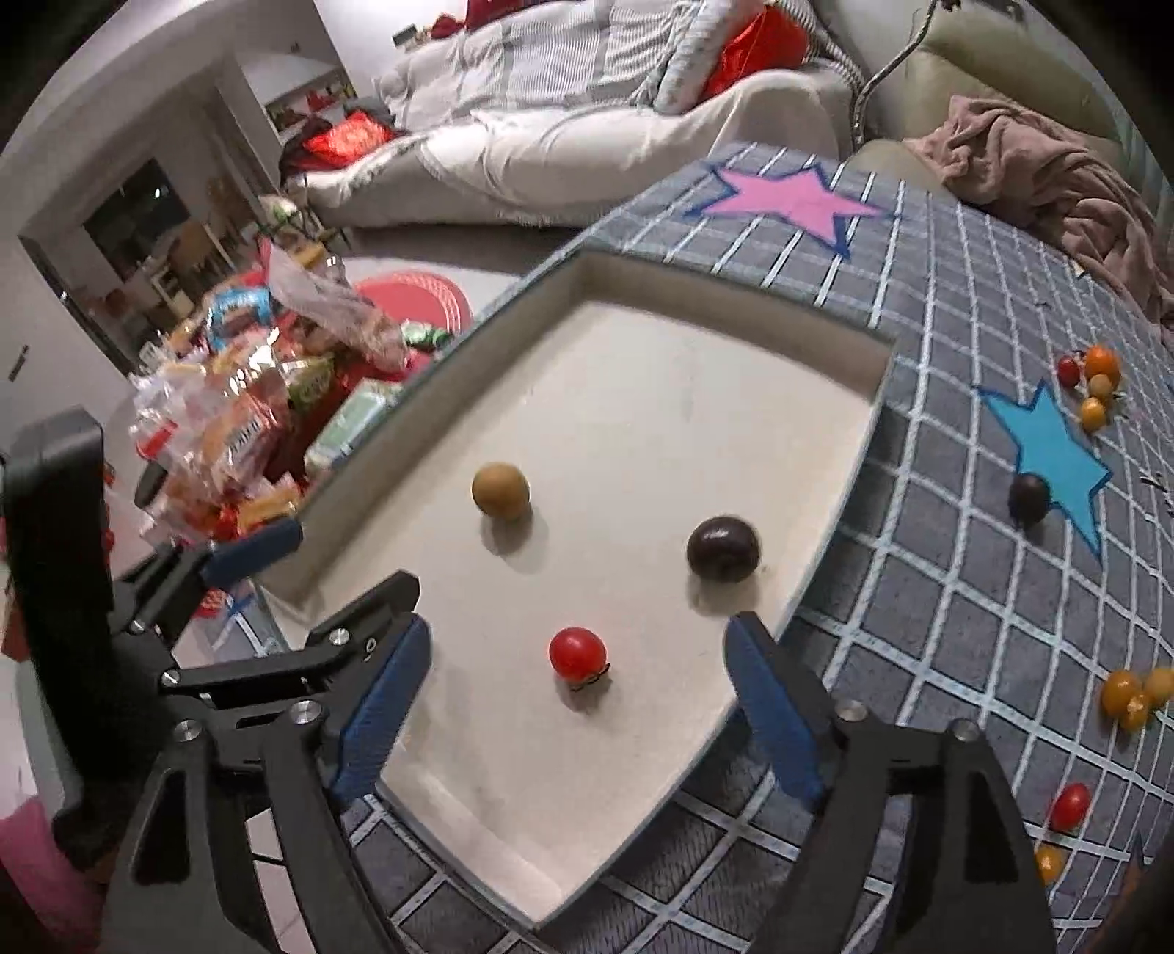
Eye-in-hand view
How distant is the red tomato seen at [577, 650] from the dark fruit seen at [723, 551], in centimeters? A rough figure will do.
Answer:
about 6 cm
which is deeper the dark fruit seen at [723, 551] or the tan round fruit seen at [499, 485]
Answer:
the tan round fruit
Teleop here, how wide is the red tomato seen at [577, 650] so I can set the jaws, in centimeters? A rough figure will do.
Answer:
about 2 cm
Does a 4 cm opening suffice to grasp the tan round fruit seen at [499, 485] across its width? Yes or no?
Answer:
yes
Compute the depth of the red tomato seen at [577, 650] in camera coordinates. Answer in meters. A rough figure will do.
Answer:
about 0.15 m
